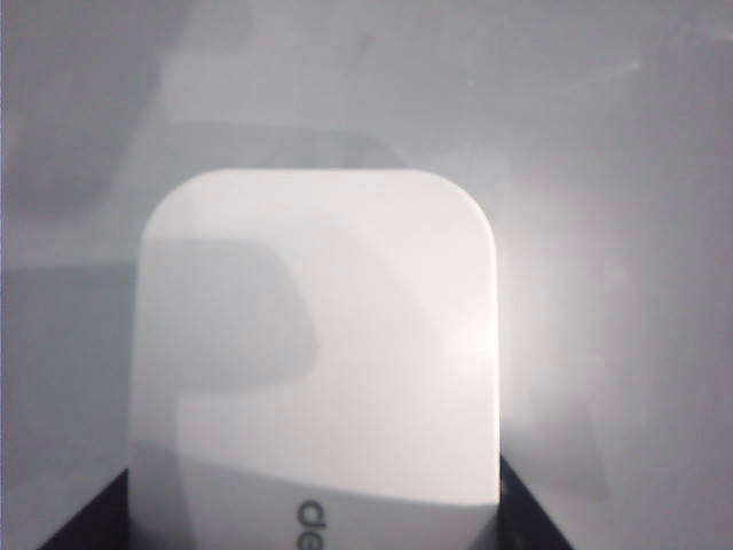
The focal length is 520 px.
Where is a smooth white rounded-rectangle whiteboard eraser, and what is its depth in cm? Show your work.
Position in the image: (314, 403)
Edges: (133, 359), (497, 359)
Span in pixels = 497 − 133 = 364 px
True span ≈ 5.7 cm
Depth = focal length × true span ÷ span in pixels = 520 × 5.7 ÷ 364 = 8.1 cm
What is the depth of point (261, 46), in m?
0.15
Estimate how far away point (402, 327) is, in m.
0.08
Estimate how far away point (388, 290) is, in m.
0.08
